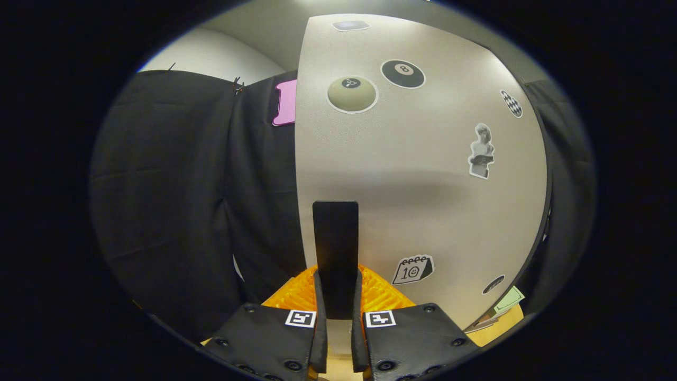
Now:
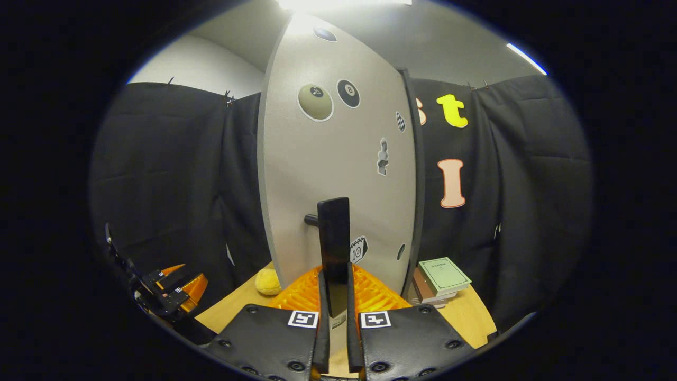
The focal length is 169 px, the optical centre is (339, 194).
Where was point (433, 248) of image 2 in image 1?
hidden
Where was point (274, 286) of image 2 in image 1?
hidden
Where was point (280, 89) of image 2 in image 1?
moved
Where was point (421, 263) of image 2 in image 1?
hidden
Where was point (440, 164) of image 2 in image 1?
hidden
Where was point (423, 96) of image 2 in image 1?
hidden
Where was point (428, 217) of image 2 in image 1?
hidden
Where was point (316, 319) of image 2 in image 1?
on the gripper
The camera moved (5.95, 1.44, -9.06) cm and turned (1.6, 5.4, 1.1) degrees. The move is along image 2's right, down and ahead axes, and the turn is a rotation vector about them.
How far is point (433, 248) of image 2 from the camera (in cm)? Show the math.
In image 1: hidden, so can't triangulate
Depth by eye ≈ 84.5 cm
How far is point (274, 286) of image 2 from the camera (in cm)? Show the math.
In image 1: hidden, so can't triangulate
Depth by eye ≈ 58.3 cm
